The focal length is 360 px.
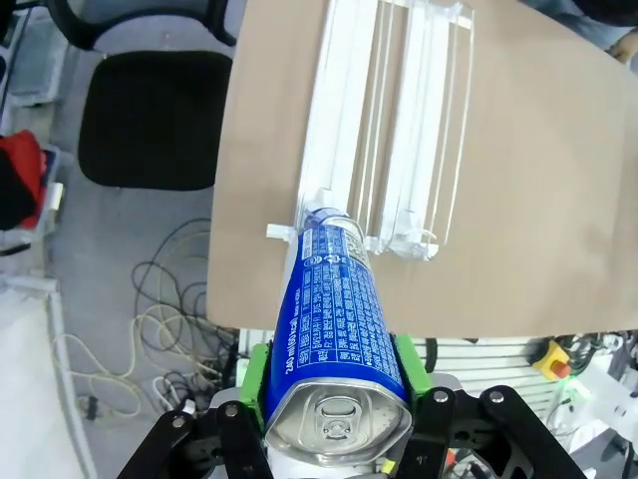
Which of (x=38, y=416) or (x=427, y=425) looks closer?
(x=427, y=425)

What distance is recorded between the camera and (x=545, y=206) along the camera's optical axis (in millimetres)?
535

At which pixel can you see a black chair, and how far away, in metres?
(151, 120), 0.869 metres

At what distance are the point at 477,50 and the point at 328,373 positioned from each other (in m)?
0.55

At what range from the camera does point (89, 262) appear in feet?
4.32

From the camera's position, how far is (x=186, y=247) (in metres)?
1.36

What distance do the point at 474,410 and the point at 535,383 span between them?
35.92 inches

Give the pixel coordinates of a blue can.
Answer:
(334, 319)

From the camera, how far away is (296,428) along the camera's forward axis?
0.349ft

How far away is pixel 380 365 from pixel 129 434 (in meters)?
1.91

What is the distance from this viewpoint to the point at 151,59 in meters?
0.83

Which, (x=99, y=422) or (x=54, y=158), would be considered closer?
(x=54, y=158)

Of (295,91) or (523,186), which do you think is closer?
(295,91)

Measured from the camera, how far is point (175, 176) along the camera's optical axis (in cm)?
92.0

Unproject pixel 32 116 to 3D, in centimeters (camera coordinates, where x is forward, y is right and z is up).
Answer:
(112.8, -123.1, 55.2)

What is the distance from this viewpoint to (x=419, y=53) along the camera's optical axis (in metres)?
0.46

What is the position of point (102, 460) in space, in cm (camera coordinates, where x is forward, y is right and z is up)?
(148.5, -119.8, -118.2)

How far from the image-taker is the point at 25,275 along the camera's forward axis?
1270 mm

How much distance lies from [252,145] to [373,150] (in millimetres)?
161
